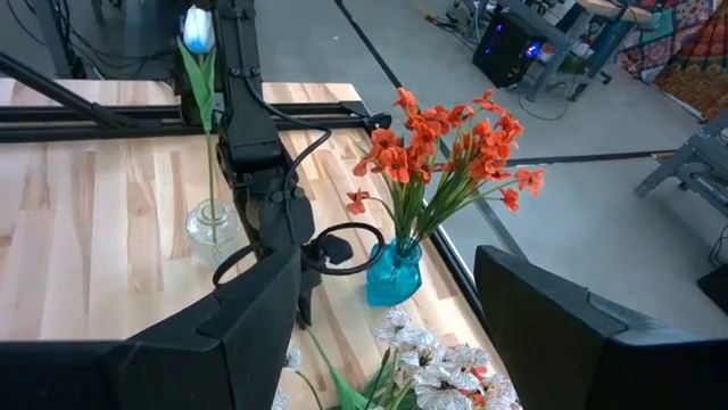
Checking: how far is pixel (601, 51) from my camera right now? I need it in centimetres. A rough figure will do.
312 centimetres

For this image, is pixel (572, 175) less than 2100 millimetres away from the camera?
No

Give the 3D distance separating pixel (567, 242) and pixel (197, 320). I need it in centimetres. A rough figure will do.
239 centimetres

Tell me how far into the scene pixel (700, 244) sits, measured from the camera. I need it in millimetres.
2405 millimetres

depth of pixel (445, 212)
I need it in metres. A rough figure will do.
0.44 metres

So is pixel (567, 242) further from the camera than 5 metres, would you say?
No

